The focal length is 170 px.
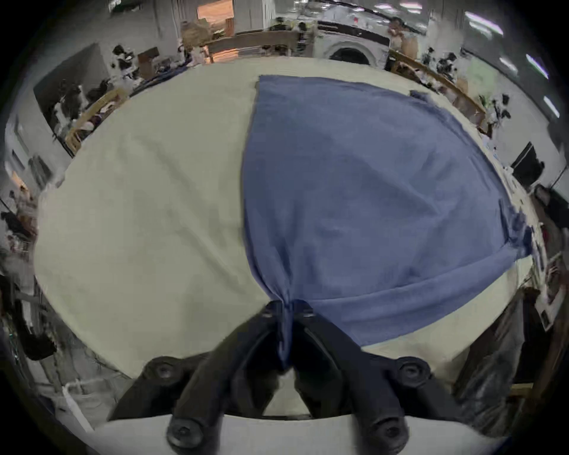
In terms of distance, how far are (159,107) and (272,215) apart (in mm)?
401

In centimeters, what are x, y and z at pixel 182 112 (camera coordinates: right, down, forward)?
(-18.3, -20.7, 22.0)

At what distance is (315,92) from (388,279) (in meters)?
0.305

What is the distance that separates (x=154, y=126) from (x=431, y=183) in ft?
1.547

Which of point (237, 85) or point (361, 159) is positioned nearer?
point (361, 159)

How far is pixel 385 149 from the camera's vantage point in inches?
7.60

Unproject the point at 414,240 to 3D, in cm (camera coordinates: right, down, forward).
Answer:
(15.1, 1.5, 16.0)

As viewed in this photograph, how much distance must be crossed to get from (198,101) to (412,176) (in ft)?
1.284

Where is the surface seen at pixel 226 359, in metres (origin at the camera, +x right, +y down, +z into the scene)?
(-0.024, 0.053, 0.052)

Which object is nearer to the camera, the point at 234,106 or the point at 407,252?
the point at 407,252

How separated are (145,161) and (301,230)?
223mm

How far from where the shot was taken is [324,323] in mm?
79

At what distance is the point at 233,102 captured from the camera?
222mm

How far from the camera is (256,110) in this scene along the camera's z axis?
20.8 centimetres

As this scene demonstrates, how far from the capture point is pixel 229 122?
194 millimetres

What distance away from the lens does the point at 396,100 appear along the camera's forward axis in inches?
9.94

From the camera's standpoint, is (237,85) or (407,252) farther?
(237,85)

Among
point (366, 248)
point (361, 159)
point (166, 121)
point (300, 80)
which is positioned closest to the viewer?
point (366, 248)

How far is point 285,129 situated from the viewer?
19.1 centimetres

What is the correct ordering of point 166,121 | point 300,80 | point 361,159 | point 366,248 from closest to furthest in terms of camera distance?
1. point 366,248
2. point 361,159
3. point 166,121
4. point 300,80

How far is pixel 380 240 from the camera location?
157 mm

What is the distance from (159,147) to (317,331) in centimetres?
27.3

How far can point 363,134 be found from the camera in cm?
19.6
